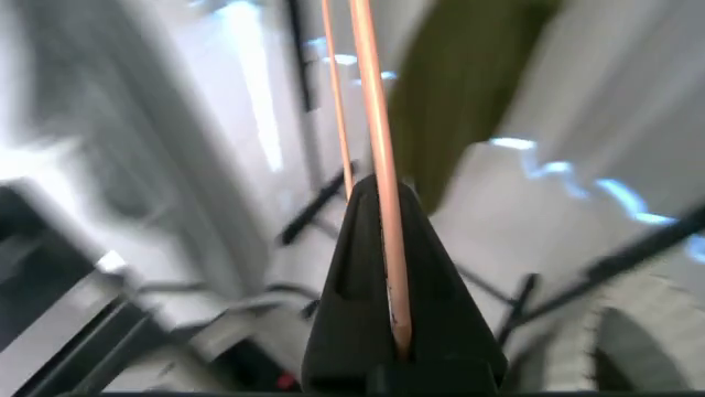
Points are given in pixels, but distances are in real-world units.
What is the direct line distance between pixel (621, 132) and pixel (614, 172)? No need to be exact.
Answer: Around 18 cm, point to point.
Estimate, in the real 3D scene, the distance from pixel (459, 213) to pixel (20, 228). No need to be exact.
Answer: The distance is about 115 cm.
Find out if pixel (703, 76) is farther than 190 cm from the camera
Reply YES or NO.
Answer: NO
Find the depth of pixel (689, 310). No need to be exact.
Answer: Approximately 67 cm.
